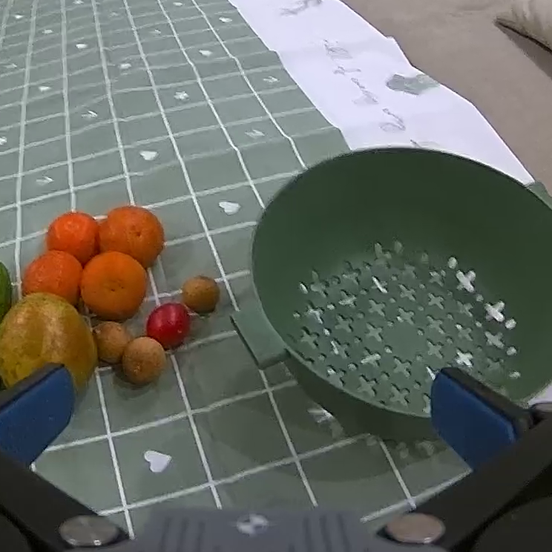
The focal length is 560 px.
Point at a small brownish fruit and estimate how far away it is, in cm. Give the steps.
Location: (144, 359)
Opposite edges: (143, 337), (143, 385)
Apparent size = 385 - 337 = 48 px
Actual size ≈ 2.9 cm
Distance = focal length * actual size / apparent size = 560 * 2.9 / 48 = 33.8 cm
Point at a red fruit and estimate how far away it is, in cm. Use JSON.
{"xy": [169, 322], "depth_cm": 34.2}
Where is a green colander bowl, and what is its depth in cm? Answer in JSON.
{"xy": [395, 265], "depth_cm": 39.3}
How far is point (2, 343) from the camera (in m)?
0.291
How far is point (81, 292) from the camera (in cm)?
35.9
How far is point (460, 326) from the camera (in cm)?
35.5
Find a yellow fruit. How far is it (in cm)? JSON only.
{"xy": [41, 332], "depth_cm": 28.9}
